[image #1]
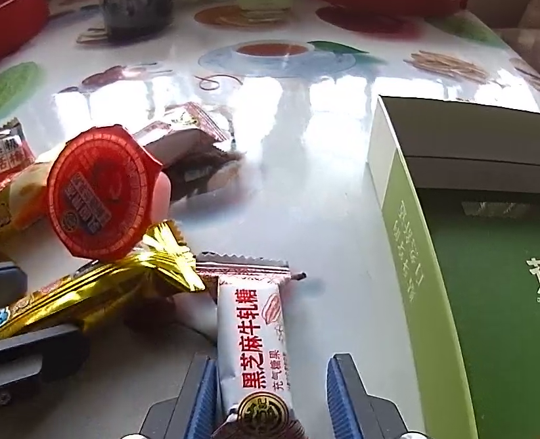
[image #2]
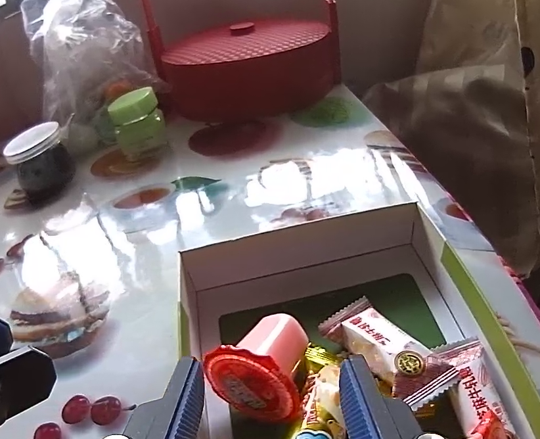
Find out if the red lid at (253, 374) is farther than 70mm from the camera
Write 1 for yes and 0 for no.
1
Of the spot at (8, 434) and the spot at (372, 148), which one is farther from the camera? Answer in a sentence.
Between the spot at (8, 434) and the spot at (372, 148), the one that lies farther from the camera is the spot at (372, 148).
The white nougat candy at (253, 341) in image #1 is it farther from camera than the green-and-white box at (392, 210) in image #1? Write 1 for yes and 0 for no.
0
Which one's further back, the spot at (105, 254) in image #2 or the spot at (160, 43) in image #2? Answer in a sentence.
Of the spot at (105, 254) in image #2 and the spot at (160, 43) in image #2, the camera is farther from the spot at (160, 43) in image #2.
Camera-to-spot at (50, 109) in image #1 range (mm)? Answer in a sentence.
Judging by eye, the spot at (50, 109) in image #1 is 245mm from the camera.
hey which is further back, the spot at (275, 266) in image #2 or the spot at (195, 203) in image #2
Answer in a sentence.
Given the spot at (275, 266) in image #2 and the spot at (195, 203) in image #2, the farther one from the lens is the spot at (195, 203) in image #2.
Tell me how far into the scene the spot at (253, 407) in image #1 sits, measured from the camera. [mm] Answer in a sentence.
From where the picture was taken, the spot at (253, 407) in image #1 is about 103mm away.
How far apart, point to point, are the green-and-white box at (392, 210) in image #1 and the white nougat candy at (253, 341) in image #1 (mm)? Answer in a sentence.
Between the green-and-white box at (392, 210) in image #1 and the white nougat candy at (253, 341) in image #1, the distance is 79mm.
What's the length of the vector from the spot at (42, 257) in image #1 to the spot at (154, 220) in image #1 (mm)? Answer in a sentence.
distance from the spot at (42, 257) in image #1 to the spot at (154, 220) in image #1 is roughly 69mm
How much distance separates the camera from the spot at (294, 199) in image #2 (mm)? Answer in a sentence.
From the lens, the spot at (294, 199) in image #2 is about 315mm away.
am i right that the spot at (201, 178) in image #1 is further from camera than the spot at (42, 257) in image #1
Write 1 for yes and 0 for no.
1
